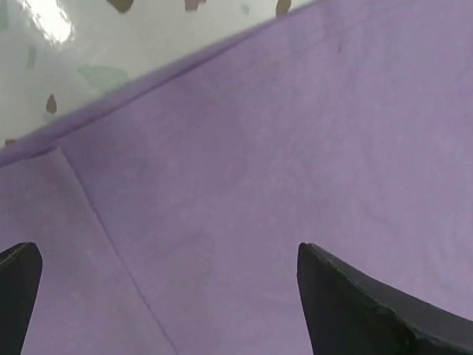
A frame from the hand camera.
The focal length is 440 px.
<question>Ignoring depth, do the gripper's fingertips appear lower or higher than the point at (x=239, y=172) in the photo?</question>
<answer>lower</answer>
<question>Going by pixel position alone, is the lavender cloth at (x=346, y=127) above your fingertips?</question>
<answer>yes</answer>
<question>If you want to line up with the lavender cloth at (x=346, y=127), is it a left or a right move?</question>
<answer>right</answer>
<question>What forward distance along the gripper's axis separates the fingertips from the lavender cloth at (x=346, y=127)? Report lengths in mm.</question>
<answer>120 mm</answer>
